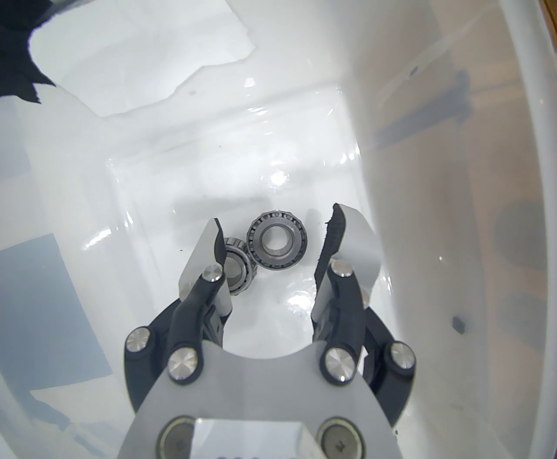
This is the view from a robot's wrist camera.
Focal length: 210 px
The smaller bearing at (x=235, y=265) and the larger bearing at (x=277, y=241) are 0.031 metres apart.
The physical width of the larger bearing at (x=277, y=241) comes out to 0.038 metres.
From the lens, the smaller bearing at (x=235, y=265) is about 0.130 metres away.
